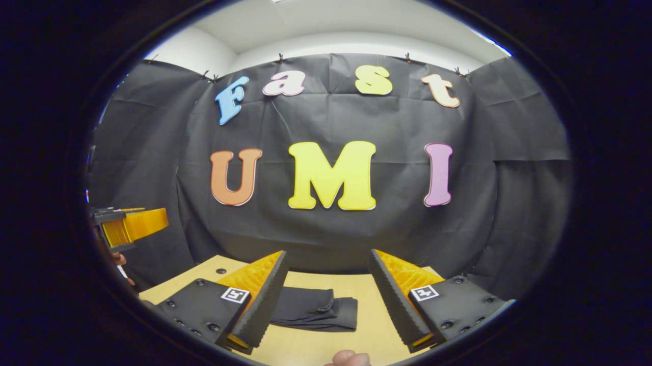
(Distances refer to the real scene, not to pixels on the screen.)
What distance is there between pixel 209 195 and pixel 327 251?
0.71 metres

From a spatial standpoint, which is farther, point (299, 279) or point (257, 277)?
point (299, 279)

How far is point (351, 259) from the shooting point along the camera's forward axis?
2.150 feet

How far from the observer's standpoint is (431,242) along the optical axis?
603 mm

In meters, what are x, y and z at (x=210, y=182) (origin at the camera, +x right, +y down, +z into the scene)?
(-0.658, -0.030, 0.744)

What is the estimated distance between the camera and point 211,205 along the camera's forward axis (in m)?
0.73

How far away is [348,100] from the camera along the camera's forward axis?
675mm

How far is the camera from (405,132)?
629 mm

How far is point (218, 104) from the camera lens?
0.76 meters

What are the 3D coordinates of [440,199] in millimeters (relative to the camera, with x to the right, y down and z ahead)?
(501, 61, 590)

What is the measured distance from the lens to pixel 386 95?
651mm

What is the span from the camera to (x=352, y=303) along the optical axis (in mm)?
407

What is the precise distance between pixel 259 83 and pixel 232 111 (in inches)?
10.08

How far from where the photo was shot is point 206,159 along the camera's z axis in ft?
2.47

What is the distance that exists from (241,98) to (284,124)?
0.42 meters

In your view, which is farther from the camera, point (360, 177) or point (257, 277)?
point (360, 177)

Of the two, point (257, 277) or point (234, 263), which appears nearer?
point (257, 277)

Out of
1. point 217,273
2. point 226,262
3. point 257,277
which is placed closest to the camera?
point 257,277

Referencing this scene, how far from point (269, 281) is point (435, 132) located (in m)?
0.84

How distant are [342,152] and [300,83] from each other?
0.53 meters

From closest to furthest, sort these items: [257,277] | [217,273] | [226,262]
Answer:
[257,277] → [217,273] → [226,262]

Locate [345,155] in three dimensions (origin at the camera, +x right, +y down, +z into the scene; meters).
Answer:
(0.076, -0.150, 0.655)

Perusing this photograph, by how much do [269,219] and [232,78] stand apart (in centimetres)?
115.9
